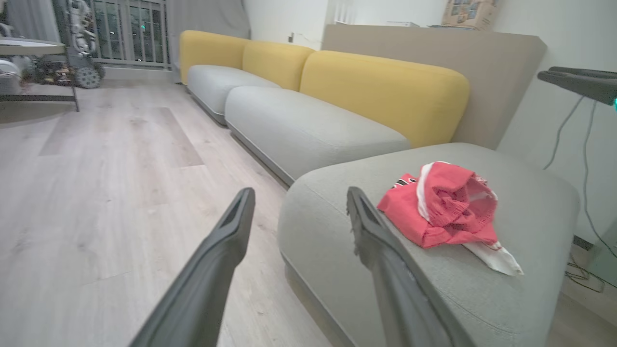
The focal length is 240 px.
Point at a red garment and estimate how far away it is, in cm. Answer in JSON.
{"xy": [440, 205], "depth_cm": 40.6}
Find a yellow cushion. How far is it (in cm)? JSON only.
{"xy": [408, 94], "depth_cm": 117.6}
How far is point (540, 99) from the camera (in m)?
1.128
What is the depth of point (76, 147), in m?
1.189
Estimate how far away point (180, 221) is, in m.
0.850
